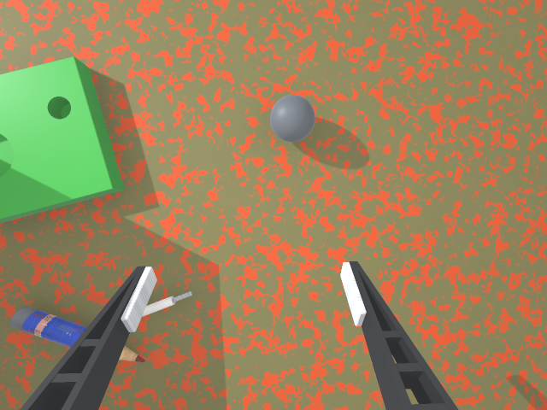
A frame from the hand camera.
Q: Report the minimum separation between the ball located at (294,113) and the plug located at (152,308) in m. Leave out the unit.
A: 0.16
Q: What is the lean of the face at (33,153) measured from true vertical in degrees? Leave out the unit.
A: 90
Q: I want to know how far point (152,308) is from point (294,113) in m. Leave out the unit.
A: 0.21
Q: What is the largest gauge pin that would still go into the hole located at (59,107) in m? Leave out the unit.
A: 0.02
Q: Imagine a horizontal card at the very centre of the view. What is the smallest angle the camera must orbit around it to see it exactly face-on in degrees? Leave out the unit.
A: 3
